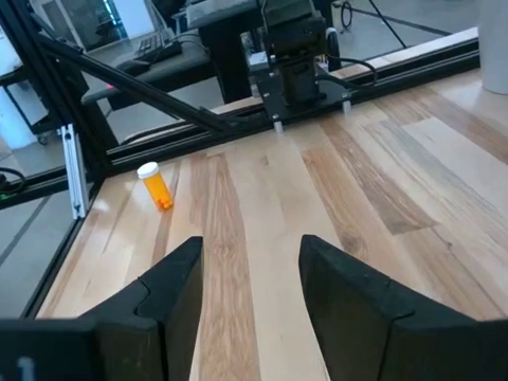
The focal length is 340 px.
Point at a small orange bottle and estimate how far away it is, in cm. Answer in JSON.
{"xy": [148, 170], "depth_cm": 42.3}
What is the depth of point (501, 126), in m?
0.376
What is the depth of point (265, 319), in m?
0.273
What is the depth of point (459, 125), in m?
0.402
